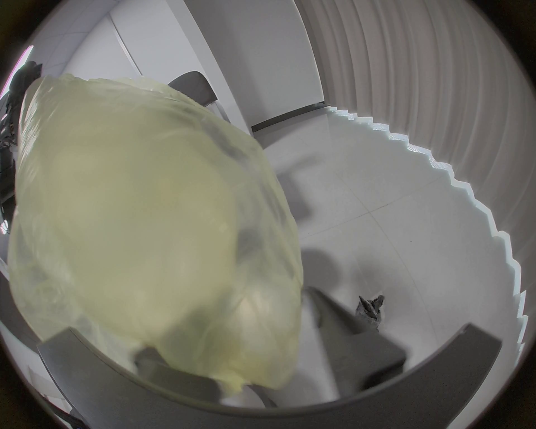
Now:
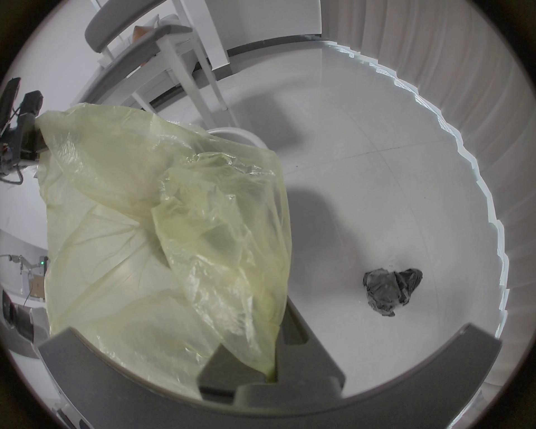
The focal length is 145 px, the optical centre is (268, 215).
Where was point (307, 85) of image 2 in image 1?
[316, 161]
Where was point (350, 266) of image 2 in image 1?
[347, 301]
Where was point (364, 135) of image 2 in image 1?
[359, 201]
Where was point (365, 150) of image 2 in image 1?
[359, 214]
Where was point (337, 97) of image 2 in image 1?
[338, 170]
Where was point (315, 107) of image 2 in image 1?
[321, 182]
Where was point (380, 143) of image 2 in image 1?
[372, 205]
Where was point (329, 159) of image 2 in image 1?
[331, 225]
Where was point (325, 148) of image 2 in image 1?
[329, 217]
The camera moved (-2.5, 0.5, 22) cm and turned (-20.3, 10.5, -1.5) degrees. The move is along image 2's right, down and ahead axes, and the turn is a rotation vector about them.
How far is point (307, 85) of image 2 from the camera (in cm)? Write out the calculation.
In image 1: (316, 161)
Lens distortion: too large to triangulate
Depth by eye ≈ 60.2 cm
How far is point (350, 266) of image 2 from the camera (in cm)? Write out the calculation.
In image 1: (347, 301)
Lens distortion: too large to triangulate
Depth by eye ≈ 32.9 cm
